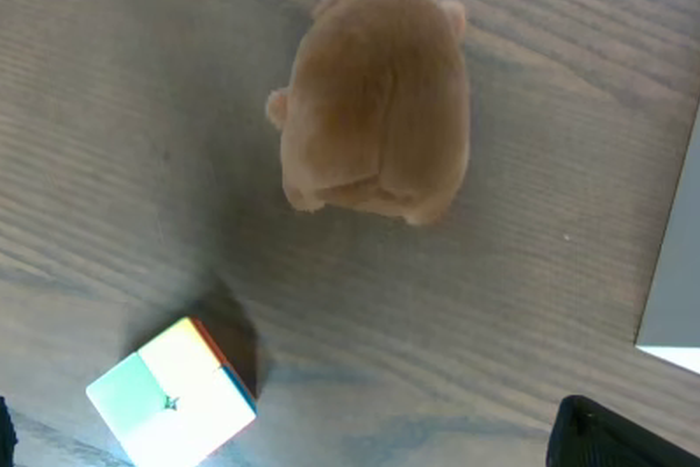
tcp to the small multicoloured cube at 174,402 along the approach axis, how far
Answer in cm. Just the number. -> 10
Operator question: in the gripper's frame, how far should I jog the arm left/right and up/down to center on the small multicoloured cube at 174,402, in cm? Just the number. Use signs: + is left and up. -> 4, -9
